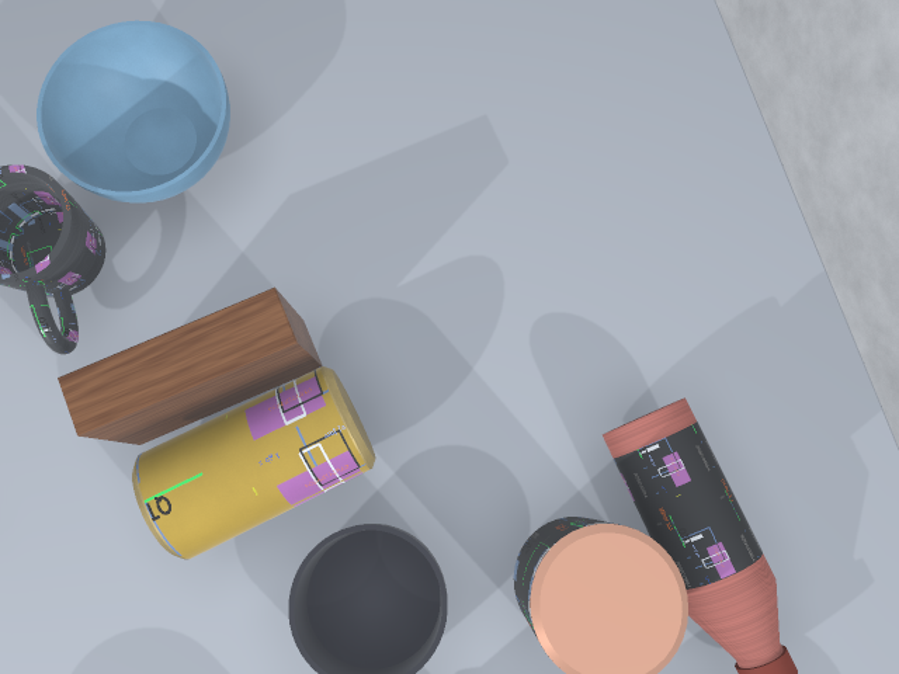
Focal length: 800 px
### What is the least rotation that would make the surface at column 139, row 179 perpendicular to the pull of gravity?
About 36 deg.

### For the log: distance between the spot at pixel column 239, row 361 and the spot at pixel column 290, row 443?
About 5 centimeters.

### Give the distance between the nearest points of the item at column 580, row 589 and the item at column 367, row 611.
About 4 centimeters.

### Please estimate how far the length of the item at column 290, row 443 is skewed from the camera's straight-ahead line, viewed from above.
About 65 deg.

